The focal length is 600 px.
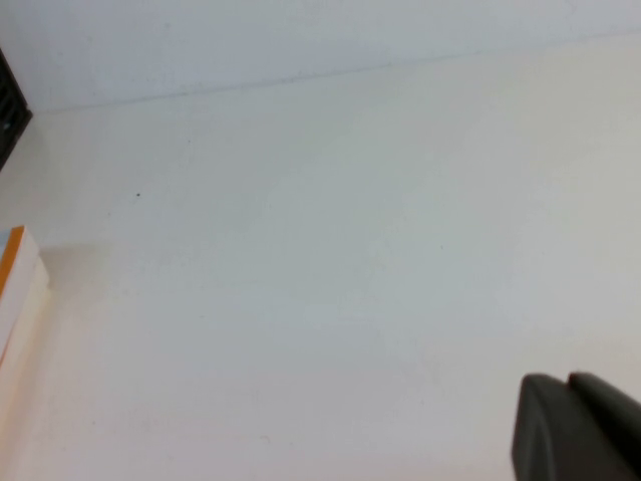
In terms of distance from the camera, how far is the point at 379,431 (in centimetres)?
27.5

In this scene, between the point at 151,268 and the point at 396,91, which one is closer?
the point at 151,268

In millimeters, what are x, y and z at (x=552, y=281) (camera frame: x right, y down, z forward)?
(127, 23, 333)

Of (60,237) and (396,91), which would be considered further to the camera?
(396,91)

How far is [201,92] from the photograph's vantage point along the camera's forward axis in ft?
1.90

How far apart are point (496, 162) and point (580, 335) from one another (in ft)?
0.53

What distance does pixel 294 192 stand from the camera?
1.421 ft

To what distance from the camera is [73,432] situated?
296mm

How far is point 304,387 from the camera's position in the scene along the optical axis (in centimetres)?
29.9

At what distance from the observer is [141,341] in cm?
33.7

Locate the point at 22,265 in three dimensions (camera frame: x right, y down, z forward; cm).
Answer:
(-17.5, 1.5, 35.5)

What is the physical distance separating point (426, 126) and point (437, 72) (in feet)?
0.31

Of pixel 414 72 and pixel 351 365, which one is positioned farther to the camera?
pixel 414 72

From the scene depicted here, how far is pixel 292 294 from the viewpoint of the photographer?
351 mm

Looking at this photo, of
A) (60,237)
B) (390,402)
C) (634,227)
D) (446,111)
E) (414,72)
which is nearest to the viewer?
(390,402)

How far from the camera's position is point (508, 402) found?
278 millimetres

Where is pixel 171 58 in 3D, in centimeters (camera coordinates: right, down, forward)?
(-13.7, -16.6, 55.9)

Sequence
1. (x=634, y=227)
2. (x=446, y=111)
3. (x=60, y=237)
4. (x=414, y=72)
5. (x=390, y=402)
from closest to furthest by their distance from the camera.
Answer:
1. (x=390, y=402)
2. (x=634, y=227)
3. (x=60, y=237)
4. (x=446, y=111)
5. (x=414, y=72)

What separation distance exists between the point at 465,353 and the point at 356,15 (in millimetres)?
352

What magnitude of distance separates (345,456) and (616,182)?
25.6 cm

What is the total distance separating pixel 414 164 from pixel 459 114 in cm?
7.6

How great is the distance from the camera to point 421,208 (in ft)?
1.31

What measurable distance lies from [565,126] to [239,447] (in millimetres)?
332
